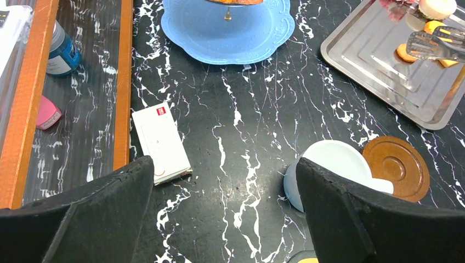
Query: If you cut the photo in half but wanted to keep the small white box at (x=154, y=121), which half would you throw away, right or left? Return JSON.
Result: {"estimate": "right"}
Query: Would the small white box at (x=154, y=121) mostly fit inside a crop of the image's right half? Return JSON.
Result: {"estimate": "no"}
